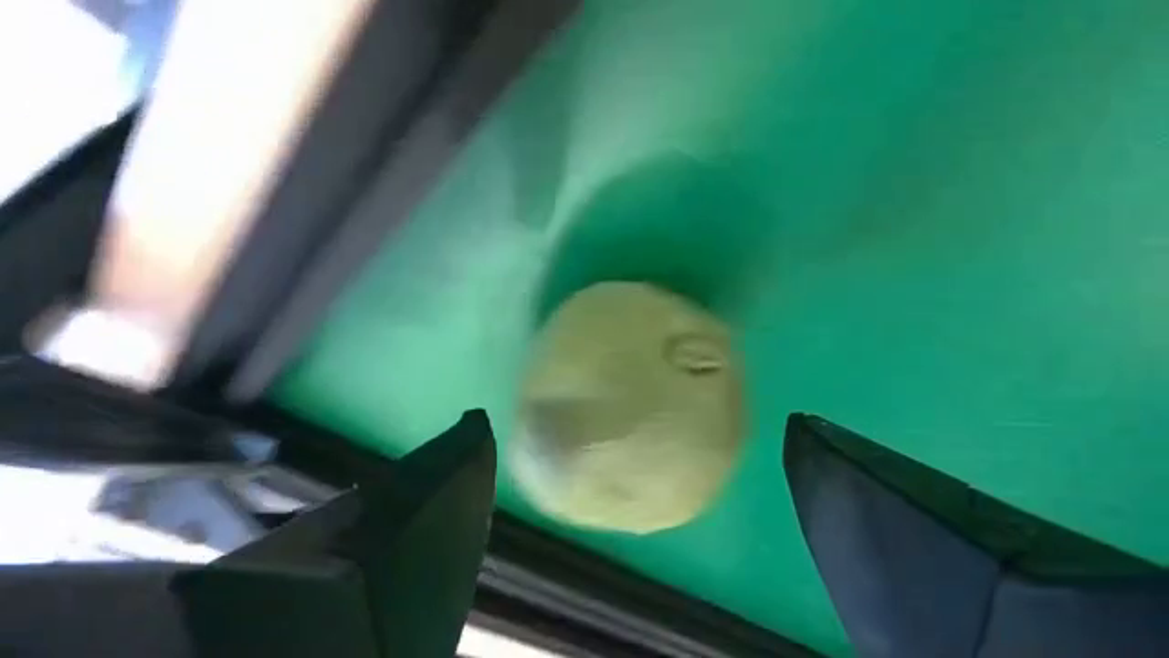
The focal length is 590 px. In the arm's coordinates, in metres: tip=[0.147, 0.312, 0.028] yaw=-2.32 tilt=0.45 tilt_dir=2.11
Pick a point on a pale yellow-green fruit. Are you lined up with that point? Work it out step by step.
Pale yellow-green fruit: at (627, 441)
Where the gripper would land: (644, 438)
Gap right in the picture ≈ -0.003 m
Gap up in the picture ≈ 0.003 m
Picture right, in the arm's axes = (cos(yaw), sin(yaw)) = (cos(-2.32), sin(-2.32)) = (-0.681, -0.732)
Picture up, in the arm's axes = (-sin(yaw), cos(yaw)) = (0.732, -0.681)
Move = gap right · picture right + gap up · picture up = -0.003 · (-0.681, -0.732) + 0.003 · (0.732, -0.681) = (0.004, 0.000) m
Target = tip + move = (0.147, 0.312) + (0.004, 0.000) = (0.151, 0.312) m
Distance to move = √(0.004² + 0.000²) = 0.004 m
Lined up (within 0.02 m)? 0.004 < 0.02, so yes
